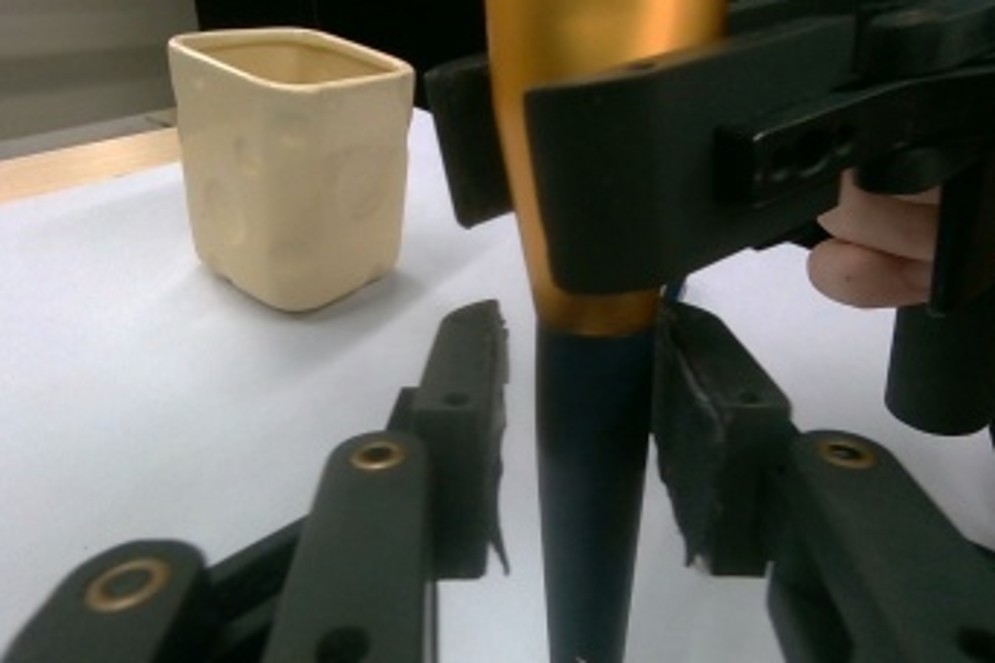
Taking the cup as reference, does the copper ferrule lie to the right or left of it in the picture? right
Is the cup too wide for the jaws at an opening of 6.4 centimeters? yes
Compared with the cup, is the copper ferrule closer to the camera or farther from it? closer
